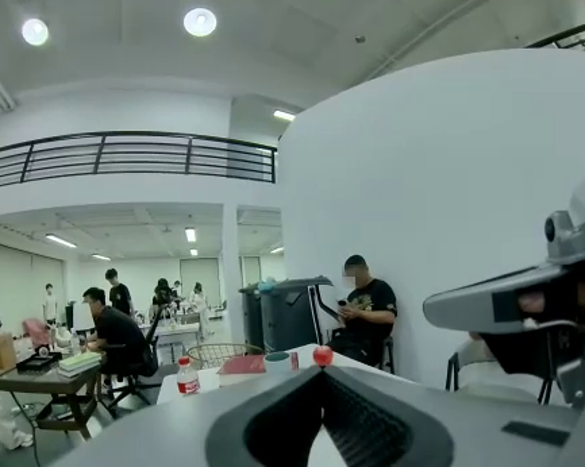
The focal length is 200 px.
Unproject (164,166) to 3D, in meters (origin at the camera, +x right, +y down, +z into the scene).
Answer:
(-2.150, -1.159, 3.189)

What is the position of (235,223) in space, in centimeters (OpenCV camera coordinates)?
(-91.3, -17.2, 329.3)

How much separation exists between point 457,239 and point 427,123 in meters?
0.908

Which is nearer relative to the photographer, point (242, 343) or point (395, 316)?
point (395, 316)

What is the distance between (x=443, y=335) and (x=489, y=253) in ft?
2.062

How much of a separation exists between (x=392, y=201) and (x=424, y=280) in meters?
0.680

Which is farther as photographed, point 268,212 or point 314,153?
point 268,212

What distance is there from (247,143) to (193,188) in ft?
4.587

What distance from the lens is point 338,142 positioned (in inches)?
87.86

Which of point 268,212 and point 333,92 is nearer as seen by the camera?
point 268,212

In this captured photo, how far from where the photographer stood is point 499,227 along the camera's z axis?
84.1cm

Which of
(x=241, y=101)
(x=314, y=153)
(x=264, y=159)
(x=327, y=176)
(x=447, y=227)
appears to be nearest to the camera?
(x=447, y=227)

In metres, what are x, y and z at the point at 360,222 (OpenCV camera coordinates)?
(0.635, -0.119, 1.872)

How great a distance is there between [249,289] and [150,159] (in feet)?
9.142

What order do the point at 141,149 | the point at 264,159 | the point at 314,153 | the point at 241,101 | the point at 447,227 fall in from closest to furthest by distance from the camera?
the point at 447,227, the point at 314,153, the point at 141,149, the point at 264,159, the point at 241,101

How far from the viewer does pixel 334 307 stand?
1822 millimetres

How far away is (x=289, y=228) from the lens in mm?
3212

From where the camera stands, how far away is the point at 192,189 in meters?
3.151

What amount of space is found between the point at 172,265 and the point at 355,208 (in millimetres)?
6783

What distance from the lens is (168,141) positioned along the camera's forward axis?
3308mm

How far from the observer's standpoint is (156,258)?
6421mm

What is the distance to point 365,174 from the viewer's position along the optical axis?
1.840 metres

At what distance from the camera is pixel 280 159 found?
3745mm
